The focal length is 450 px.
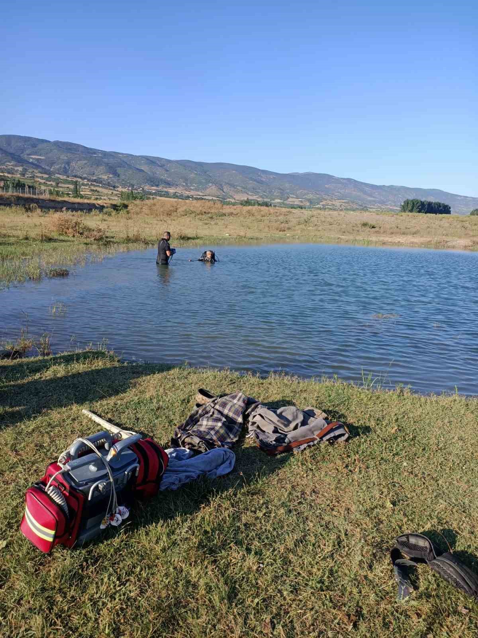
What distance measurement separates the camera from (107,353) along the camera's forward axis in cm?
794

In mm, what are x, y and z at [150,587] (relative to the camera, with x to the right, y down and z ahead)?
(-565, 1716, 2883)

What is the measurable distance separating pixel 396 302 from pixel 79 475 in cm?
1404

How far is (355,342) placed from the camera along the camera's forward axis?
10.4 meters

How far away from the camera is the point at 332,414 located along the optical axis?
18.3ft

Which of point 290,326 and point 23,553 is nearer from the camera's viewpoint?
point 23,553

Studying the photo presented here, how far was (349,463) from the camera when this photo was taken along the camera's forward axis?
446cm

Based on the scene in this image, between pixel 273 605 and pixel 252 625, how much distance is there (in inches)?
7.4

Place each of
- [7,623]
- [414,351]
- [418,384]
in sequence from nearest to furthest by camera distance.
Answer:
[7,623] → [418,384] → [414,351]

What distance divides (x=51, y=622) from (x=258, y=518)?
1.58 metres

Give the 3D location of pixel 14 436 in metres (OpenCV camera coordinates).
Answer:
(-2.31, 1.21, 4.65)

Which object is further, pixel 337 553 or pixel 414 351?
pixel 414 351

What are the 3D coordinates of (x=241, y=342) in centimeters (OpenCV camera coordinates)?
(7, 52, 980)

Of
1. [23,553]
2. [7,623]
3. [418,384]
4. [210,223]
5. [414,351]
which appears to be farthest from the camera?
[210,223]

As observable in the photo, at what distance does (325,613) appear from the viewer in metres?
2.77

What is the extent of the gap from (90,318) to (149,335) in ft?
6.41

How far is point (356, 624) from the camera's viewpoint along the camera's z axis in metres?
2.71

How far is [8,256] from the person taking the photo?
56.6ft

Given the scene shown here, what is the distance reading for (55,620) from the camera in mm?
2631

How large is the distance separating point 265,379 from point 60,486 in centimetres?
427

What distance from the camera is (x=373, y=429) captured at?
5.22 m

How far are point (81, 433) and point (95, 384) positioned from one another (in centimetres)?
155

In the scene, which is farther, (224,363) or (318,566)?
(224,363)
